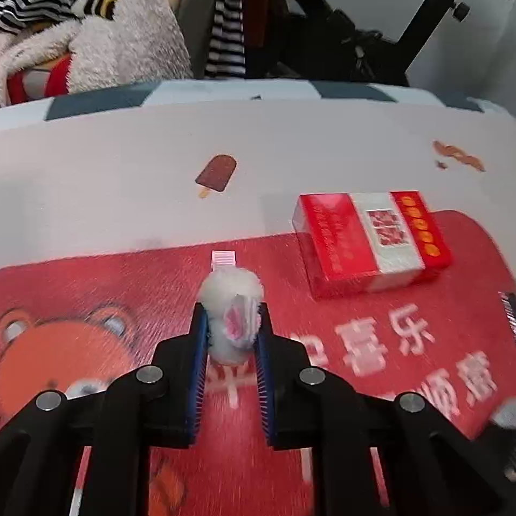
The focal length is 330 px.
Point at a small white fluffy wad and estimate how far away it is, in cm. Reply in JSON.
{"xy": [232, 292], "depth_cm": 11.2}
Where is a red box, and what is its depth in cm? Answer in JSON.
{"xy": [360, 243], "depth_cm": 16.8}
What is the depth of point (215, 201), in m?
0.210
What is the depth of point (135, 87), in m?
0.296
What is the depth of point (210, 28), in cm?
43.0
